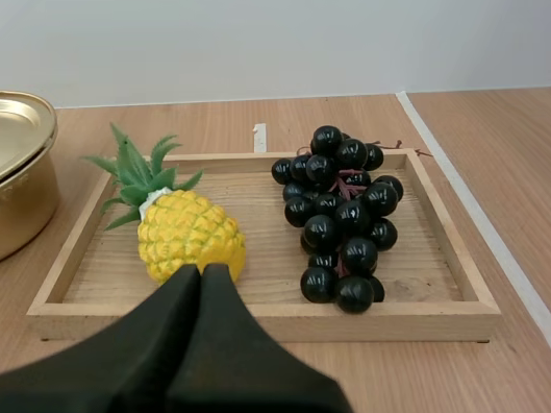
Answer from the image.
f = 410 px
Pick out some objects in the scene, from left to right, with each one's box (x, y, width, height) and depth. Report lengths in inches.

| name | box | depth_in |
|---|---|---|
| wooden tray | [27, 149, 473, 193] | 9.6 |
| yellow toy pineapple | [86, 125, 159, 159] | 8.7 |
| black grape bunch | [272, 125, 131, 188] | 10.6 |

